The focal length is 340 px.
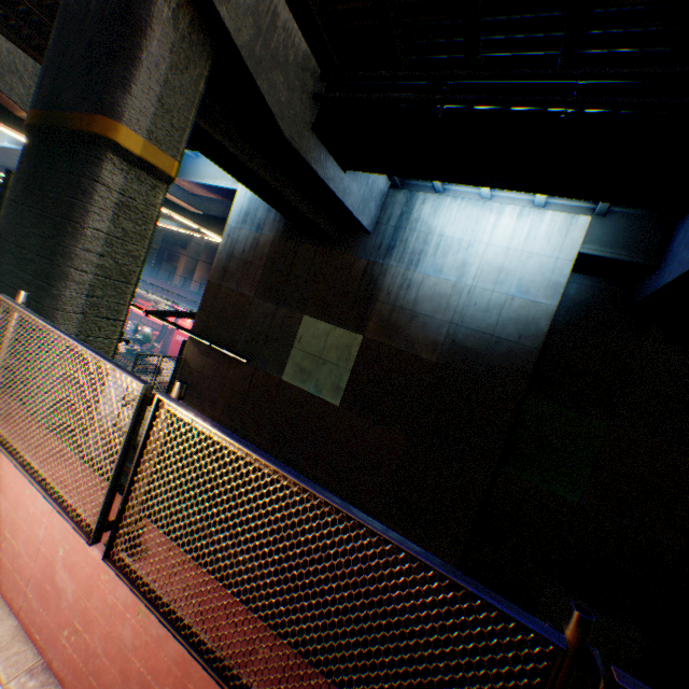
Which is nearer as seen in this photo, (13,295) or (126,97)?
(126,97)

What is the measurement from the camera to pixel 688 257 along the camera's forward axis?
827 centimetres

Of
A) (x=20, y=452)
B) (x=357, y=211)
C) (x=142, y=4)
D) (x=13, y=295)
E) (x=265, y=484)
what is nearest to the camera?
(x=20, y=452)

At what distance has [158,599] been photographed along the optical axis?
208cm

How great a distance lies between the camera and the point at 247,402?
15.9 metres

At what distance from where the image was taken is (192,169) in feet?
63.1

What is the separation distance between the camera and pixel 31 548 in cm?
274

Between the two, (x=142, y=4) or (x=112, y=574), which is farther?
(x=142, y=4)

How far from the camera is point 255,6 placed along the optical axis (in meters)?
6.82

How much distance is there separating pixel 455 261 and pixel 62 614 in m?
12.8

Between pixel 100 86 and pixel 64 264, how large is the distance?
316 centimetres

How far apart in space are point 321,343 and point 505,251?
7.77m

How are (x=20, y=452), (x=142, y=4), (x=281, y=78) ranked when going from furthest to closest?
(x=281, y=78), (x=142, y=4), (x=20, y=452)

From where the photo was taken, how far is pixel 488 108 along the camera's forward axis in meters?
7.11

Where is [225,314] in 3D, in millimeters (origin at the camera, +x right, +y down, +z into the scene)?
(-5876, -1462, 17016)

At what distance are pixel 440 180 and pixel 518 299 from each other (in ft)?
15.9

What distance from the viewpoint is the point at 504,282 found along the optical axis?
38.9 feet

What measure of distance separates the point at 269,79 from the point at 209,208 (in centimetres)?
1745

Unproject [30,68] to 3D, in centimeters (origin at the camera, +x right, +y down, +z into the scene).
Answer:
(-1281, -1127, 1406)

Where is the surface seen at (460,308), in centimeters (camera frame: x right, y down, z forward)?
(416, -130, 1238)

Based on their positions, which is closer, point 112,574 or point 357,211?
point 112,574

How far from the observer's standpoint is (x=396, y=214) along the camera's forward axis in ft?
45.2

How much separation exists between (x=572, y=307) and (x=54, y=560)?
15083mm
